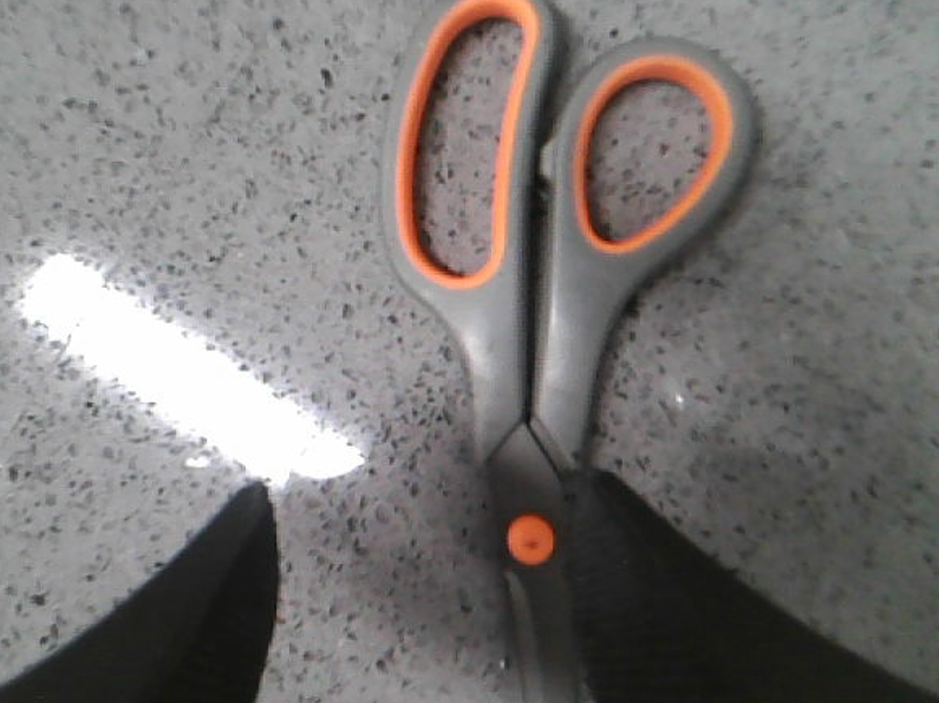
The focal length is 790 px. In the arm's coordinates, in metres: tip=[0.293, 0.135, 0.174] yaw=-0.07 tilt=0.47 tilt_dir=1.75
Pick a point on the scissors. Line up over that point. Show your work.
Scissors: pixel (530, 395)
Going straight down, the gripper lands at: (463, 490)
Error right in the picture ~ 0.016 m
Error up in the picture ~ 0.021 m
Picture right, in the arm's axes = (cos(yaw), sin(yaw)) = (cos(-0.07), sin(-0.07)) = (0.998, -0.070)
Picture up, in the arm's axes = (-sin(yaw), cos(yaw)) = (0.070, 0.998)
Move = error right * picture right + error up * picture up = 0.016 * (0.998, -0.070) + 0.021 * (0.070, 0.998) = (0.017, 0.020) m
New position = tip + move = (0.293, 0.135) + (0.017, 0.020) = (0.310, 0.155) m
Length of the move = sqrt(0.017**2 + 0.020**2) = 0.026 m
Lined up to begin with (within 0.02 m)? 0.026 >= 0.02, so no
